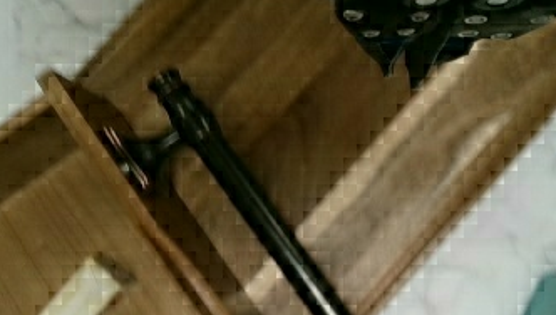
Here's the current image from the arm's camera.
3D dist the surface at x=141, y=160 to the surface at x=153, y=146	13 millimetres
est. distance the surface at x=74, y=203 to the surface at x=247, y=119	148 millimetres
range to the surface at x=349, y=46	419 millimetres
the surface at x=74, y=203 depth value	408 millimetres
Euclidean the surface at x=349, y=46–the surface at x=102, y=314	275 millimetres
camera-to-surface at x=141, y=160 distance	339 millimetres
